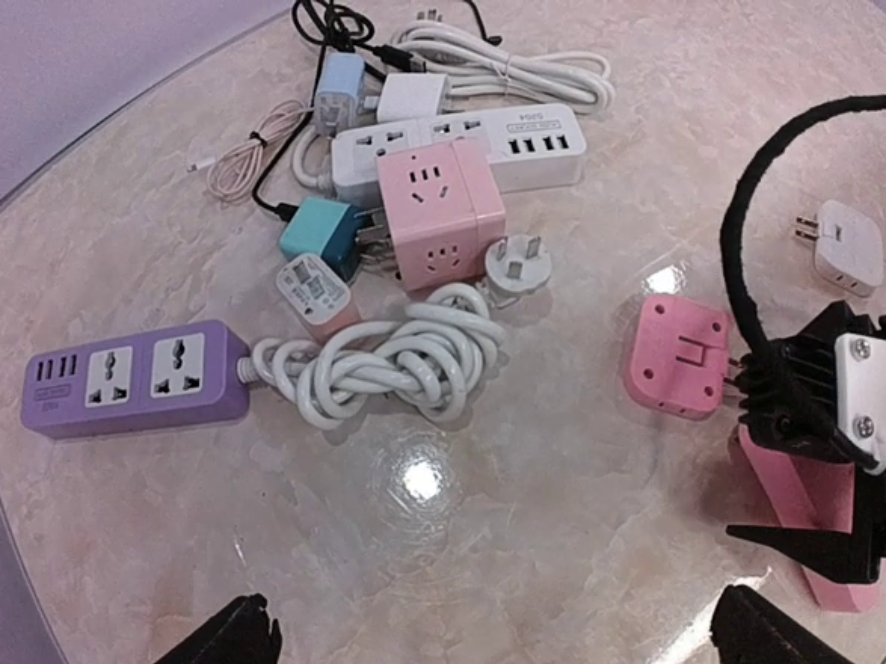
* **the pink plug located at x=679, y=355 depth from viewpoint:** 279 mm.
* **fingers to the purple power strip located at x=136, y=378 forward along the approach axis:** 162 mm.
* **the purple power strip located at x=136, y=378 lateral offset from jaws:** 193 mm left.
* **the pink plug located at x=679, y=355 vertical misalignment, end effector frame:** 32 mm down.
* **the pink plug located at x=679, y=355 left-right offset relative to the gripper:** 107 mm right.
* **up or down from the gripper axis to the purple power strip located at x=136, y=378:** Down.
